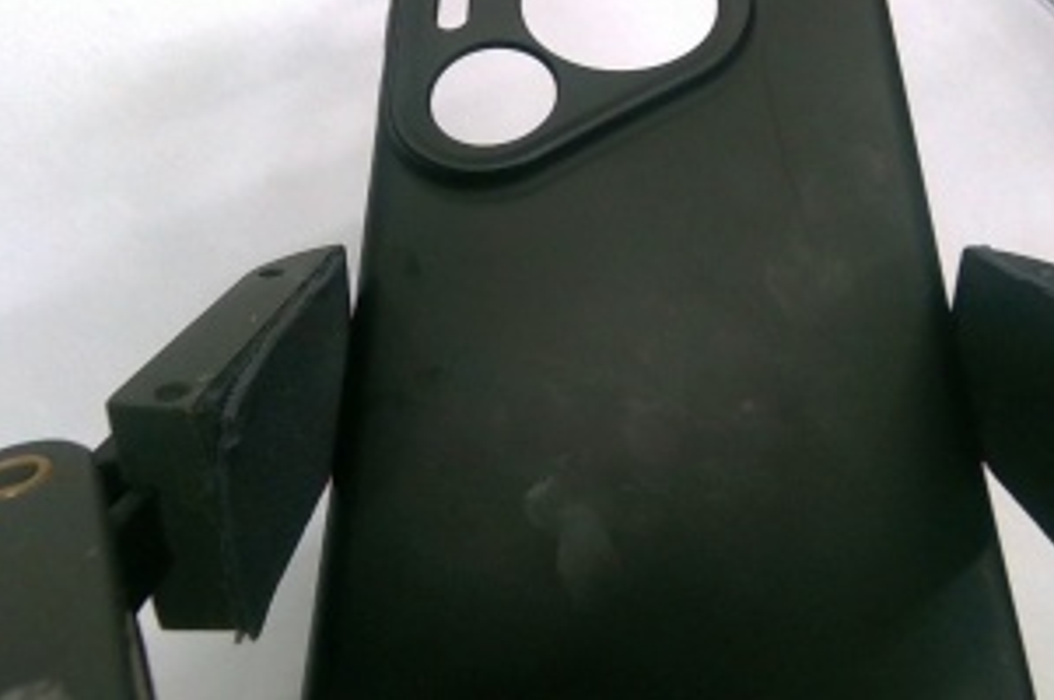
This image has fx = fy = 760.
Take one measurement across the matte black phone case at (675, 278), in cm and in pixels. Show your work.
Actual size ≈ 6.7 cm
Endpoints: (362, 278), (940, 278)
Size in the image = 940 − 362 = 578 px
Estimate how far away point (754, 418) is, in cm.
8.1
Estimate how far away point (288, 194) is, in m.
0.180
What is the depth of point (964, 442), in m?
0.080
